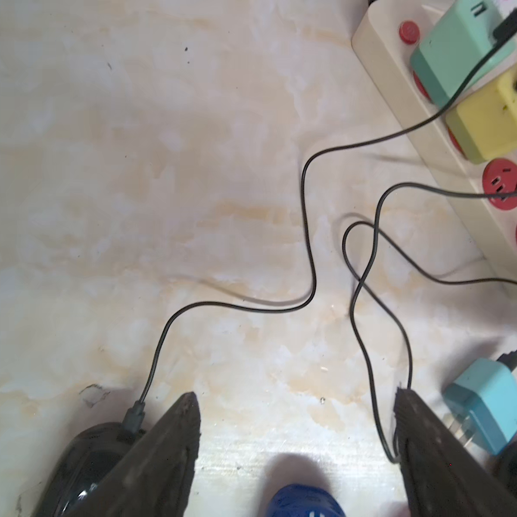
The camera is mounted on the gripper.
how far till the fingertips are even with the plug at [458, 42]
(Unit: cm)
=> about 13.6 centimeters
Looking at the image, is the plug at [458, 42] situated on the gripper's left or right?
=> right
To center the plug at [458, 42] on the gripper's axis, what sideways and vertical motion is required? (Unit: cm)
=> 9.6 centimeters to the right, 11.3 centimeters up
